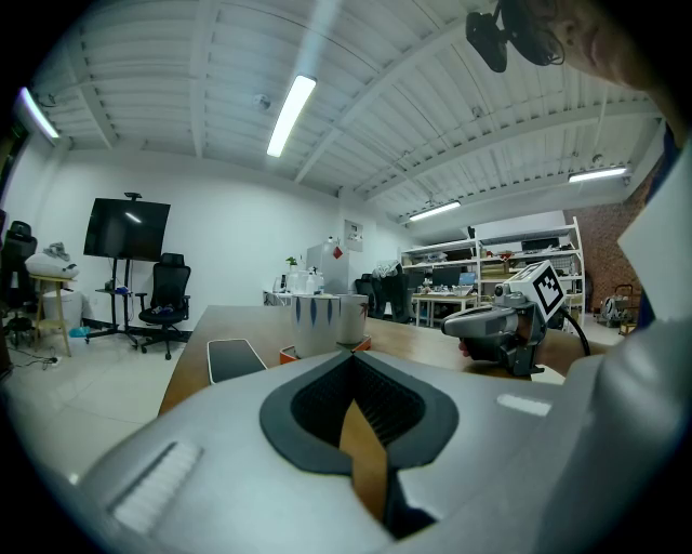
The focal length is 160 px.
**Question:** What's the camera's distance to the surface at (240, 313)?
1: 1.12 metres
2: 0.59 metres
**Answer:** 2

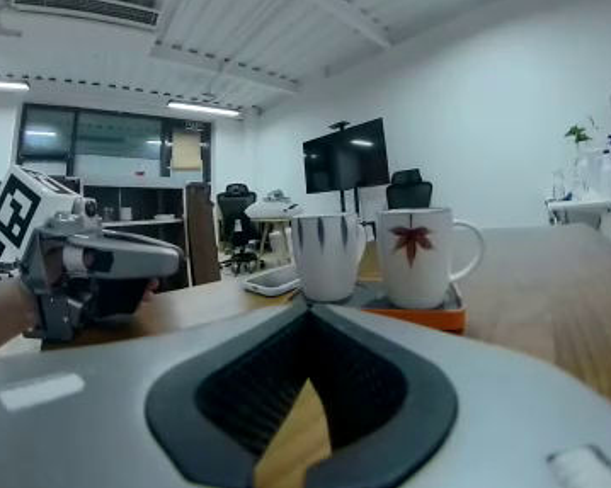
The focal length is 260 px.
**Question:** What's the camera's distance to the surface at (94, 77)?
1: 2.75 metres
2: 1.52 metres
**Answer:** 1

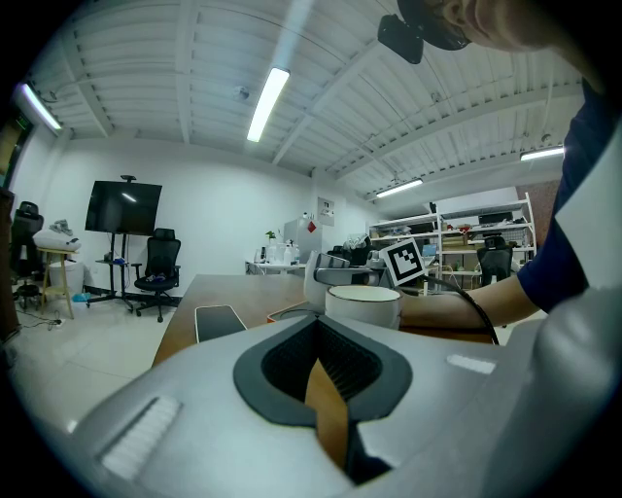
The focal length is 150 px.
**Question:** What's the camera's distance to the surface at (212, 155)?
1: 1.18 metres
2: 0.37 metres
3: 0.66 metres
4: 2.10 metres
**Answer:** 4

